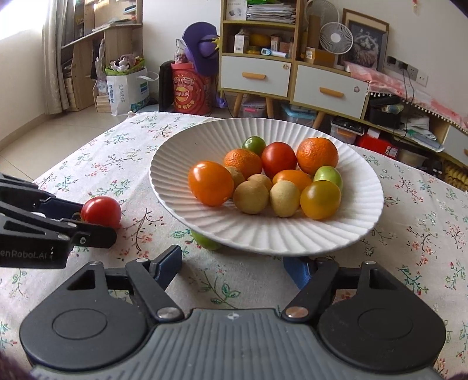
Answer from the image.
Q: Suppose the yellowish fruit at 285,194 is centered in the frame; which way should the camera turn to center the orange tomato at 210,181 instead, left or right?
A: left
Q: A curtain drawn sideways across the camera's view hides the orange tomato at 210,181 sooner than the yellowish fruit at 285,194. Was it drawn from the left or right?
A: left
